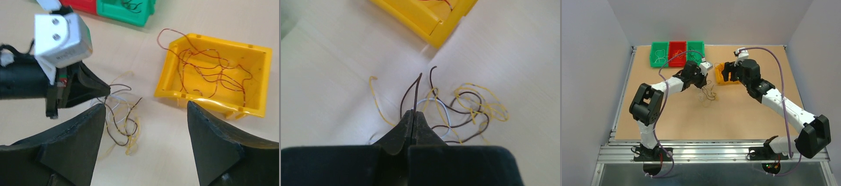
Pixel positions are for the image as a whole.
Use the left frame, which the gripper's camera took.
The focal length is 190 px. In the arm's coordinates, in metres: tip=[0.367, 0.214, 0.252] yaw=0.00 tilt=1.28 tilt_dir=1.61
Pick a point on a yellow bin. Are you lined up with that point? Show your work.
Yellow bin: pixel (166, 78)
Where the gripper would land, going straight down: (163, 138)
Error right in the picture ≈ 0.010 m
Error up in the picture ≈ 0.102 m
Picture right, in the arm's axes = (cos(yaw), sin(yaw)) = (cos(0.00), sin(0.00)) = (1.000, 0.000)
Picture up, in the arm's axes = (-sin(yaw), cos(yaw)) = (0.000, 1.000)
Move = error right * picture right + error up * picture up = 0.010 * (1.000, 0.000) + 0.102 * (0.000, 1.000) = (0.010, 0.102) m
New position = tip + move = (0.367, 0.214) + (0.010, 0.102) = (0.377, 0.316) m
Distance to move = sqrt(0.010^2 + 0.102^2) = 0.102 m
Lined up (within 0.02 m)? 0.102 >= 0.02, so no
